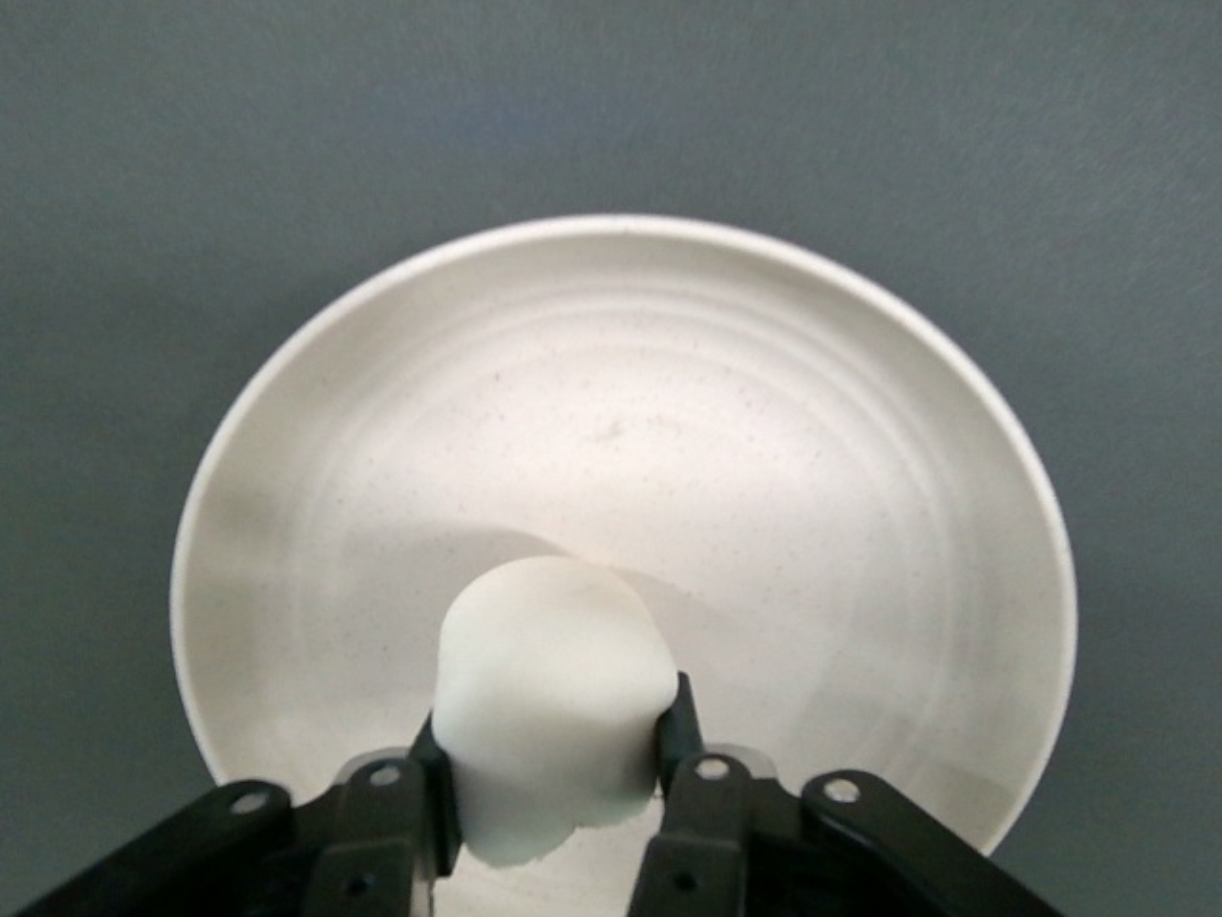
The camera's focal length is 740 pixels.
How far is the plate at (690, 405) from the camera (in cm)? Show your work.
Real size ≈ 18.6 cm
Edges: (194, 487), (1070, 552)
Size in the image = √((1070 − 194)² + (552 − 487)²) = 878 px
Depth = focal length × real size / size in the image = 740 × 18.6 / 878 = 15.7 cm
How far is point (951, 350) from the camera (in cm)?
14.3
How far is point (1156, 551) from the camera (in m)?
0.181
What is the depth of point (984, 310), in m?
0.166
